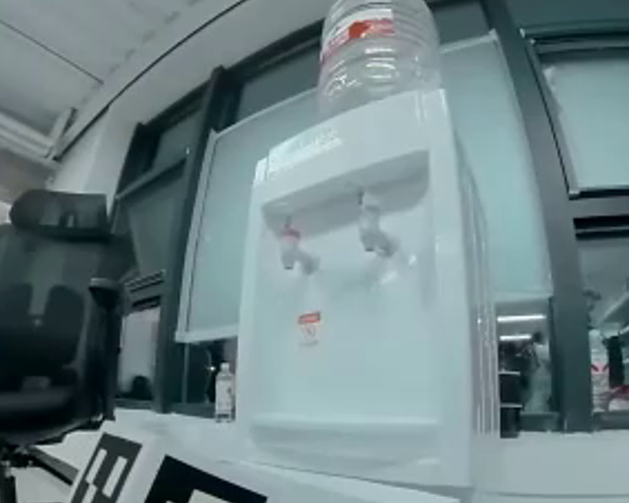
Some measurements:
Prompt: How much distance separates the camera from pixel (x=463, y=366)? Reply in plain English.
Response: I'd say 25.6cm.

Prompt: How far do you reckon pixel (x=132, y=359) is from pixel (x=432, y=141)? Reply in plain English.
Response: Close to 211.9cm.

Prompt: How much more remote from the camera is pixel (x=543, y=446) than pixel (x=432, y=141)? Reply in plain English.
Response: 13.5cm more distance.

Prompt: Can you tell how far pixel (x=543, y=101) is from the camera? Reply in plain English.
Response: I'd say 102.9cm.

